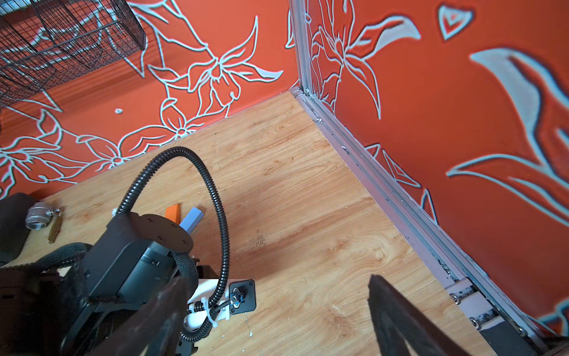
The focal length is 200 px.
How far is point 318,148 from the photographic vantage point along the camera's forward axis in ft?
1.66

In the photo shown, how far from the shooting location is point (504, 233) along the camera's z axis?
0.27 m

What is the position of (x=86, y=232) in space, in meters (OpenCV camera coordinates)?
(-0.498, 0.142, 0.515)

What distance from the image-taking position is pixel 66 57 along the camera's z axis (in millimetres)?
440

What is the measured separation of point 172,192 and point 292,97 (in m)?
0.45

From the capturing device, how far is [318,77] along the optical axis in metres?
0.64

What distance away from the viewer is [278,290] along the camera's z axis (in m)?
0.34

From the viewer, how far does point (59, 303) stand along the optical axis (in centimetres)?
15.5

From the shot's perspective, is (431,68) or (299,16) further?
(299,16)

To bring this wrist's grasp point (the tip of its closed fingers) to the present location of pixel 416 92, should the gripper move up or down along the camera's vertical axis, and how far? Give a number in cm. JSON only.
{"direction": "up", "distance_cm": 17.3}

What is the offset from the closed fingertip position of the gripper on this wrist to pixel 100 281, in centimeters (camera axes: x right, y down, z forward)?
(-13.7, 2.7, 5.7)

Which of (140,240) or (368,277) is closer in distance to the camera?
(140,240)

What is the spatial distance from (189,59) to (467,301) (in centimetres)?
76.8

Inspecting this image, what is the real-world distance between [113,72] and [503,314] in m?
0.91

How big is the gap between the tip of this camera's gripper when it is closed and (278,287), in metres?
0.28

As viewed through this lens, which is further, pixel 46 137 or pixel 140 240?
pixel 46 137

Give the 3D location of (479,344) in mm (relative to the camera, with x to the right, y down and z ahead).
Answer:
(256, 204, 254)

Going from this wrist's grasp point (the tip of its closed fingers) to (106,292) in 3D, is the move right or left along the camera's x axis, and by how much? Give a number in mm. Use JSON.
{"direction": "left", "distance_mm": 136}

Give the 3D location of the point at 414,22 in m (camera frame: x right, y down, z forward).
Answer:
(0.194, -0.200, 0.282)

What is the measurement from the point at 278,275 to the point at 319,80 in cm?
54.9

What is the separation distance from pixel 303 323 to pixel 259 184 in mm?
270

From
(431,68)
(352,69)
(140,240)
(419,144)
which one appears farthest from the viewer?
(352,69)

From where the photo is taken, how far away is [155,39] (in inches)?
20.37

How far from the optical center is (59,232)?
0.54m

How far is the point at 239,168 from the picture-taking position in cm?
52.6

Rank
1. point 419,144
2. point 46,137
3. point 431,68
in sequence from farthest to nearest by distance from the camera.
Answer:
point 46,137, point 419,144, point 431,68

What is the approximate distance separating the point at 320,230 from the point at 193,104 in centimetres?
54.3
